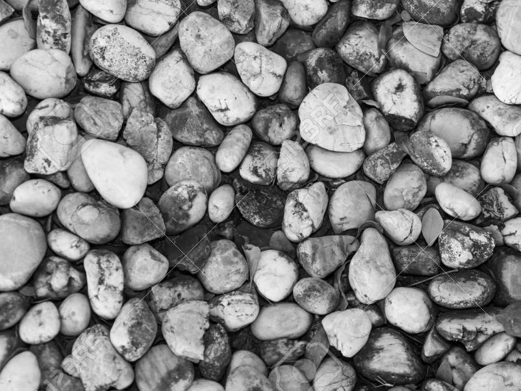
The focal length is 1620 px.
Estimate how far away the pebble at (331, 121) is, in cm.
120.0
